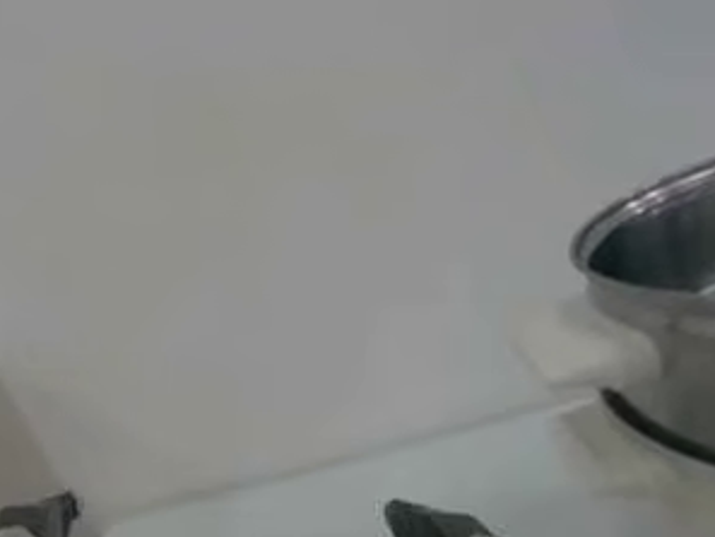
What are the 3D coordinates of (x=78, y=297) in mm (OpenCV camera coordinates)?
(-266, 26, 722)

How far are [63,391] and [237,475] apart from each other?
19.1 centimetres

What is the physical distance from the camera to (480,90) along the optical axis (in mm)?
706

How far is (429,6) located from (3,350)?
1.641ft

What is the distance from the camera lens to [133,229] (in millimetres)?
713

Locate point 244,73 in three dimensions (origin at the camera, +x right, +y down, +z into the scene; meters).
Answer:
(-0.100, -0.169, 0.693)

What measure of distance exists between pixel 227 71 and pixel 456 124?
201 millimetres

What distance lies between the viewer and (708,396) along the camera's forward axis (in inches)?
13.22

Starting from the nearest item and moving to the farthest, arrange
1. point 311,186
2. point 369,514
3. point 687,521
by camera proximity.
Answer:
point 687,521
point 369,514
point 311,186

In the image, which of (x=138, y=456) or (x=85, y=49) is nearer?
(x=85, y=49)

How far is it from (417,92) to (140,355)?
34.6 centimetres

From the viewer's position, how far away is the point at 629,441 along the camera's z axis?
0.392 metres

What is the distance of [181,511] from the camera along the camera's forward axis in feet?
2.445

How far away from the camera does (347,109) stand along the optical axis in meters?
0.704

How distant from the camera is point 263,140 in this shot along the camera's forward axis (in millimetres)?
705

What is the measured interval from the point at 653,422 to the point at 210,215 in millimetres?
443

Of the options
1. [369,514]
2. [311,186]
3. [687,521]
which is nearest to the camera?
[687,521]

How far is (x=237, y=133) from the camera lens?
0.703m

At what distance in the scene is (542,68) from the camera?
2.314ft

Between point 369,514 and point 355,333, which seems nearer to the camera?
point 369,514

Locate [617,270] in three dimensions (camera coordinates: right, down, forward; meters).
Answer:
(0.138, 0.002, 0.466)

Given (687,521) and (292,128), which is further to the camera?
(292,128)

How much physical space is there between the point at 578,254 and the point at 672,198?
0.365ft
